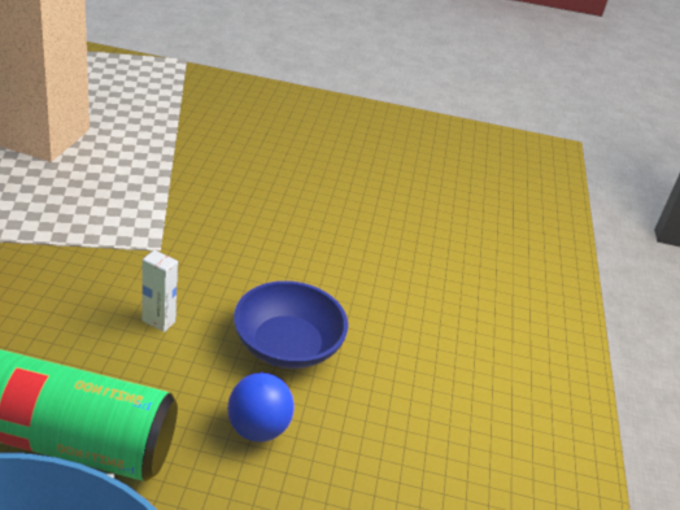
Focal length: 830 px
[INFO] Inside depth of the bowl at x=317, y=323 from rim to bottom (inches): 0.8
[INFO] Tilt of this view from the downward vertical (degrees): 52
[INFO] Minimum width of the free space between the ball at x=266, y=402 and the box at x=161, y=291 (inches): 3.4
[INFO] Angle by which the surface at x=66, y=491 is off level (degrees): 64
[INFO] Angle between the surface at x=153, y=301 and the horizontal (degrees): 90
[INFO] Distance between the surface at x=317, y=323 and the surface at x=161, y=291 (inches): 4.7
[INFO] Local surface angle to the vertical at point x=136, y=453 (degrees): 25
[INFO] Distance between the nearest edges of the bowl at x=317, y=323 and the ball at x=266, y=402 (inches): 0.7
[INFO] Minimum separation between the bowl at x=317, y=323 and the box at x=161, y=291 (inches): 1.7
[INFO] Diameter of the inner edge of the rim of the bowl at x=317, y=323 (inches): 3.0
